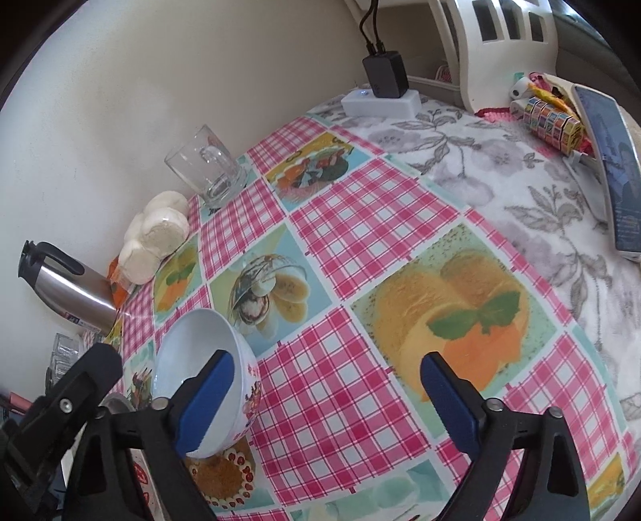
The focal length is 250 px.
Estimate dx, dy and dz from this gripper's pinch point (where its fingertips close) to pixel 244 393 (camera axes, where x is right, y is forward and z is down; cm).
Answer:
(-4.8, -0.3, 2.7)

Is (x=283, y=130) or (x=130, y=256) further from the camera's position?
(x=283, y=130)

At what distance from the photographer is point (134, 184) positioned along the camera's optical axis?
1.173ft

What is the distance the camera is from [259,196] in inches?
11.90

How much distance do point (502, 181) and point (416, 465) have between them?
24.3cm

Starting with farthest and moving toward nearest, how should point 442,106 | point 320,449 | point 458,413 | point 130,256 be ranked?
1. point 130,256
2. point 442,106
3. point 320,449
4. point 458,413

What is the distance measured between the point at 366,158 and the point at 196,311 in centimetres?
23.4

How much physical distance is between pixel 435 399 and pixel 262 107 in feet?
1.691

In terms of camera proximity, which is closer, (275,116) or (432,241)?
(432,241)

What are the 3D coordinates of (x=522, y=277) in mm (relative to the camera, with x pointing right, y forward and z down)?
(142, 136, -4)

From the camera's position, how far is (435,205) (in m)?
0.191

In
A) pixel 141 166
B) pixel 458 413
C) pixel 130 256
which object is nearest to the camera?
pixel 458 413

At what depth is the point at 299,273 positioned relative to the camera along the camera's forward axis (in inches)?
8.51

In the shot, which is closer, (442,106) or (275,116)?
(442,106)

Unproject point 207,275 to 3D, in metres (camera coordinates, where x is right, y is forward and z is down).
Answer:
(-0.142, 0.273, -0.008)

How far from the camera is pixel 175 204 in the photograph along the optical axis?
32.9cm

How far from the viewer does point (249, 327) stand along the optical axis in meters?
0.214

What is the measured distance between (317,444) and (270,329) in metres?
0.103

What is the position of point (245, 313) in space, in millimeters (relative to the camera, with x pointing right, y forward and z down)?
(-75, 222, 29)

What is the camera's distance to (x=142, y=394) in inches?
9.49

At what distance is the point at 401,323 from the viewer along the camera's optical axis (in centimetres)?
16.2

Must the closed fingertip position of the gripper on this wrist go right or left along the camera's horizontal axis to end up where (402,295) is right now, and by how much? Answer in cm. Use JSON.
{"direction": "right", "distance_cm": 5.4}

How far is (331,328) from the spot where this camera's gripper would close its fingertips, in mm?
52

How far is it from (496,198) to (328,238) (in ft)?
0.524

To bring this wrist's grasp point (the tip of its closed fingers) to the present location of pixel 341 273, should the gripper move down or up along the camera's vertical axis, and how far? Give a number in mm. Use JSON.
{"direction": "up", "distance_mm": 44}

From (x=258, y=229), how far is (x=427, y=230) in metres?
0.178

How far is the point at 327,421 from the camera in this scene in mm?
152
